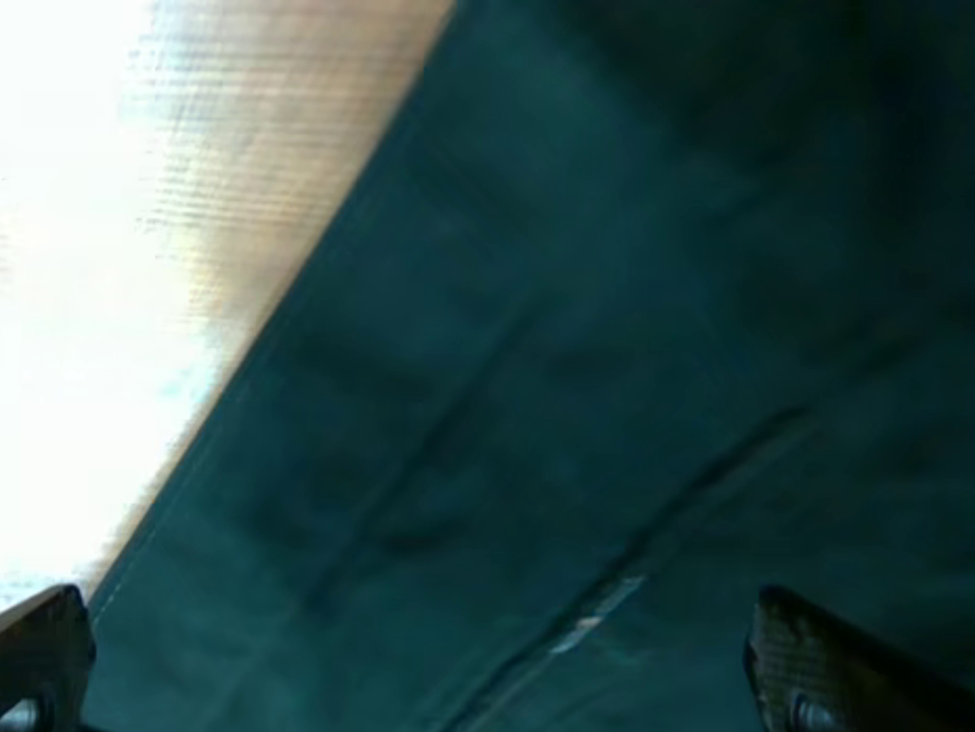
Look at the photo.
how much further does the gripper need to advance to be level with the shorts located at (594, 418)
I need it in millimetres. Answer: 48 mm
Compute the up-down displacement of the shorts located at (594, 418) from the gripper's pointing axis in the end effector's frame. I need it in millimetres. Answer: 5 mm up
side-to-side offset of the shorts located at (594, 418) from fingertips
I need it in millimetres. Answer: 35 mm right
